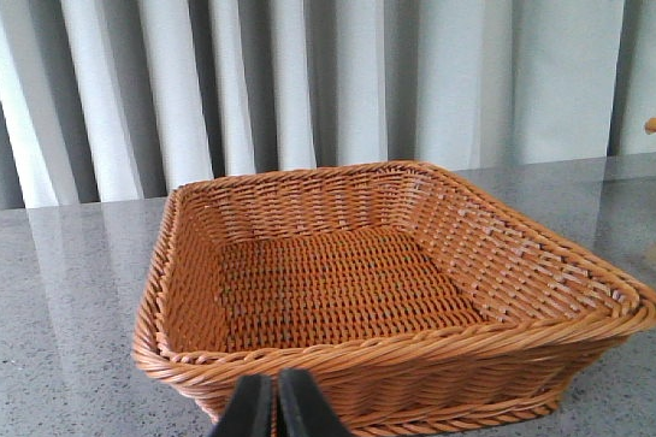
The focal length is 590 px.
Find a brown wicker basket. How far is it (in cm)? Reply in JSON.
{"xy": [405, 350], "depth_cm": 23.9}
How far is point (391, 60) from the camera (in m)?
0.720
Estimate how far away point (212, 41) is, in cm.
69.9
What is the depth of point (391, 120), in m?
0.757
